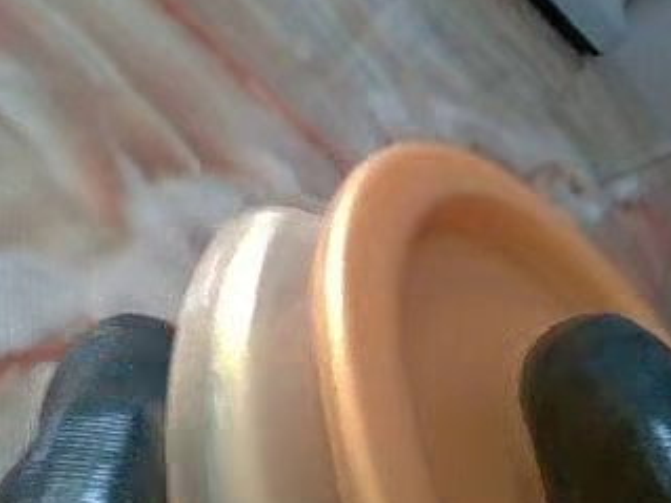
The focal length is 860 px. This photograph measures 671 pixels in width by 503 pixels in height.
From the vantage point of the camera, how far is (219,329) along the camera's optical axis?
8.7cm

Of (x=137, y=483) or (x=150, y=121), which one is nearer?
(x=137, y=483)

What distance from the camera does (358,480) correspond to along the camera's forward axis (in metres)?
0.07

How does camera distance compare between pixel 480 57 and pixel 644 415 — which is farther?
pixel 480 57

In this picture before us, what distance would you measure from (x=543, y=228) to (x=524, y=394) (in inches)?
1.96

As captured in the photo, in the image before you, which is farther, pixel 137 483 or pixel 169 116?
pixel 169 116

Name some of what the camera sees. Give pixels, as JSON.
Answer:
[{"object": "bowl", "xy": [425, 453]}]

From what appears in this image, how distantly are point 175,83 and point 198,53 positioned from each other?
0.074 feet

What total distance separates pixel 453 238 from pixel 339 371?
0.06 m

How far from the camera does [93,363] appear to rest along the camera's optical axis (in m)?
0.09

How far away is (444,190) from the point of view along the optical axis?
12.2cm

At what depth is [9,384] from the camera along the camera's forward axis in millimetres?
134

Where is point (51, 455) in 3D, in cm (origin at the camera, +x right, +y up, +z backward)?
(-2.5, -1.8, -7.3)

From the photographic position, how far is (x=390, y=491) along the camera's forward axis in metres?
0.07

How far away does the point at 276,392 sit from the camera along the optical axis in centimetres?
8.1

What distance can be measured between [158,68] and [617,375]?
16.7 cm

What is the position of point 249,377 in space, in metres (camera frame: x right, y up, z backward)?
(-0.008, -0.012, -0.081)

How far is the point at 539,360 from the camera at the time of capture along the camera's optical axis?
100 mm
